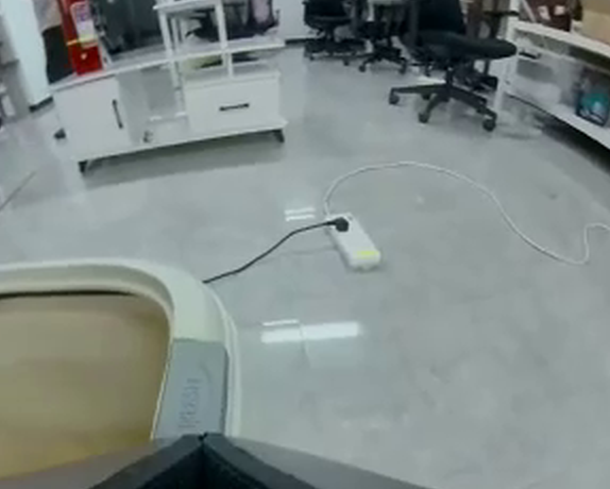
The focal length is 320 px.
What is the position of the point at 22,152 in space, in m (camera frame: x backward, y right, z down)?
(-1.681, -1.917, -0.740)

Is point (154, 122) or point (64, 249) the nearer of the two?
point (64, 249)

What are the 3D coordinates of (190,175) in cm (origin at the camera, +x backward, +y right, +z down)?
(-120.4, -43.5, -28.1)

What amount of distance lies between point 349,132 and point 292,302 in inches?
43.51

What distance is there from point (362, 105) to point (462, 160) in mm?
838

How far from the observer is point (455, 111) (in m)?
1.996

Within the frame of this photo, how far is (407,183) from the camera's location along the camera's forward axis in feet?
3.841

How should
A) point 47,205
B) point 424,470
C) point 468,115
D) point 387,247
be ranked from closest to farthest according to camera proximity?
point 424,470 → point 387,247 → point 47,205 → point 468,115

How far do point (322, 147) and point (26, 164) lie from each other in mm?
1711

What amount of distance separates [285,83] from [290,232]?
6.721 feet

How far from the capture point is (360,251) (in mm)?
812

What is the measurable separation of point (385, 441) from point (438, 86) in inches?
81.80

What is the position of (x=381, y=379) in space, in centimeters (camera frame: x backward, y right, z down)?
(-58.0, 15.0, 24.3)

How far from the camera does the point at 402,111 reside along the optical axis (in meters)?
1.908

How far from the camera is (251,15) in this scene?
9.092ft

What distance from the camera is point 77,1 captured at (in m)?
0.947

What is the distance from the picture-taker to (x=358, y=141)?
4.847 feet

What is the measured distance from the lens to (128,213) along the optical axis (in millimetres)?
985

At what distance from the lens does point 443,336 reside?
665mm

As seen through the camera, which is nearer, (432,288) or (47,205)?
(432,288)

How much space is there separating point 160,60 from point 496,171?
1403 mm

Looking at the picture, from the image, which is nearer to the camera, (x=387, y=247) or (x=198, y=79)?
(x=387, y=247)

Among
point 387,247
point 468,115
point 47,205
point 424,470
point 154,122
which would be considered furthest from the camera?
point 468,115
